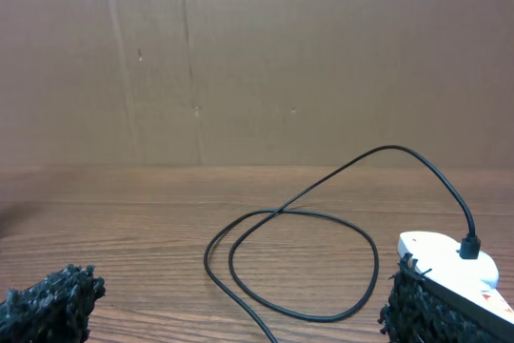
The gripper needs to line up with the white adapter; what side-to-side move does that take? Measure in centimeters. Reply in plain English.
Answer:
The left/right displacement of the white adapter relative to the tool tip is 19.7 cm right.
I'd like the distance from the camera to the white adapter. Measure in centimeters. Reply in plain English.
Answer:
The distance between the camera and the white adapter comes out to 27.0 cm.
